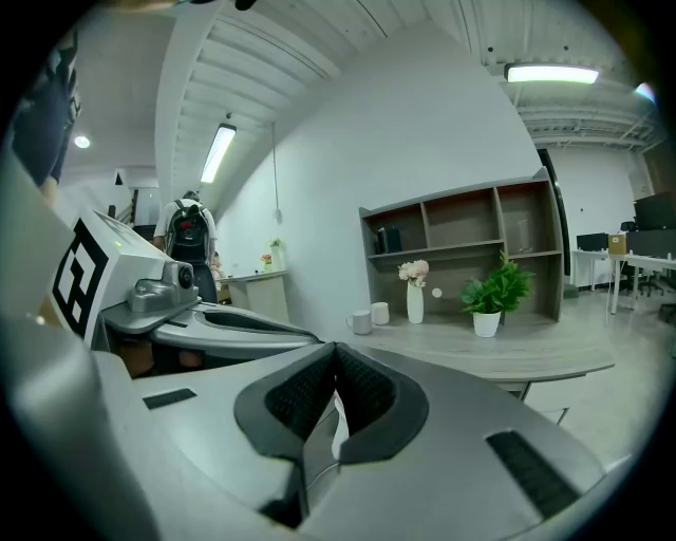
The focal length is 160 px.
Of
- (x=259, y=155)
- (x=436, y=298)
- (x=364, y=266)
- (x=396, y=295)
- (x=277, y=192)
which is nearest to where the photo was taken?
(x=436, y=298)

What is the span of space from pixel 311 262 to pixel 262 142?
6.058ft

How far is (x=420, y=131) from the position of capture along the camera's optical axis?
0.64 m

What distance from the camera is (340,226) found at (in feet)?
3.47

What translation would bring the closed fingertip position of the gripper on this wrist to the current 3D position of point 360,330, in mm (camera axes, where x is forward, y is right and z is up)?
(558, 104, -219)

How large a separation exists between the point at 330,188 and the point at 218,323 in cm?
114.9

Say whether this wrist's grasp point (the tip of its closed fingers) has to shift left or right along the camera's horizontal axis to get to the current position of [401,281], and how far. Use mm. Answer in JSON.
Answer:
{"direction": "right", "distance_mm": 354}

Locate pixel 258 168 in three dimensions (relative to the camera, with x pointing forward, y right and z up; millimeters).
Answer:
(1760, -1049, 1302)

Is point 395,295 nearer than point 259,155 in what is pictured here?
Yes

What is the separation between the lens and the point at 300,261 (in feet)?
4.47

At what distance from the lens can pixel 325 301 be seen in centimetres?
122.7

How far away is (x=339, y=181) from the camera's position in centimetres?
101.9

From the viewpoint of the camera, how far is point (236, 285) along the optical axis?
1.44 m

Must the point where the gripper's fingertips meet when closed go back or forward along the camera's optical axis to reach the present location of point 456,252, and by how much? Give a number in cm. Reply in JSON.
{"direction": "forward", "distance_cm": 53.8}

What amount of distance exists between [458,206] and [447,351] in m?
0.62

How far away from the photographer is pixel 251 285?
1.06m

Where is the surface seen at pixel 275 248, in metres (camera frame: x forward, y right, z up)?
(1.515, -0.629, 0.189)

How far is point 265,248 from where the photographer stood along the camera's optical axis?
68.79 inches

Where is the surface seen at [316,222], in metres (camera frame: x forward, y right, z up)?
(1.198, -0.171, 0.352)

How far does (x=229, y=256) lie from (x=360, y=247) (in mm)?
2805

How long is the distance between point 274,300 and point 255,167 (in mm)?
1865

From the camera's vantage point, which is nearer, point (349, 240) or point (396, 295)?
point (396, 295)

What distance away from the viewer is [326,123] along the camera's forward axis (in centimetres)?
101.4

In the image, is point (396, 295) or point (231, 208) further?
point (231, 208)

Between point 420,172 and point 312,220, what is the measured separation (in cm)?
83.1

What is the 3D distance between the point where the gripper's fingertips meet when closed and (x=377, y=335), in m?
0.60

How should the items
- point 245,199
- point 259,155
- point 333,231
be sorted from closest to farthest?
point 333,231
point 259,155
point 245,199
